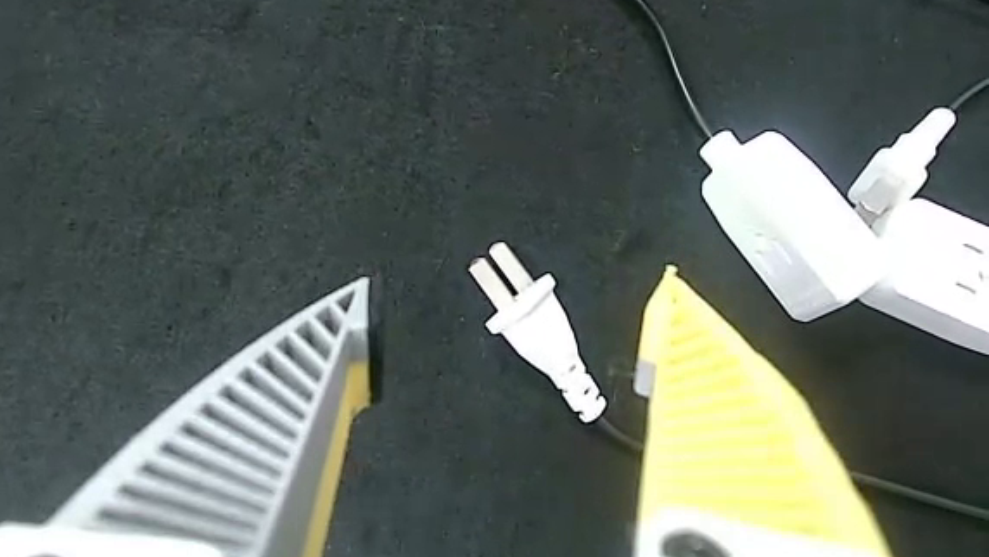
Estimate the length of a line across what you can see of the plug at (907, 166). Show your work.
True span ~ 1.4 cm
Opposite edges: (893, 146), (922, 185)
Span in pixels = sqrt((922 - 893)**2 + (185 - 146)**2) = 49 px
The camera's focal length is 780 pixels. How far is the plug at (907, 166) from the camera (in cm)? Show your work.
Depth = focal length * true span / span in pixels = 780 * 1.4 / 49 = 22.3 cm
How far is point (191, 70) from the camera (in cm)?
25.2
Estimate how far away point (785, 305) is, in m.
0.225
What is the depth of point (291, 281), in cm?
23.0
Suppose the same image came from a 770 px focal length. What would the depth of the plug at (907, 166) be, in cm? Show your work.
Depth = focal length * true span / span in pixels = 770 * 1.4 / 49 = 22.0 cm
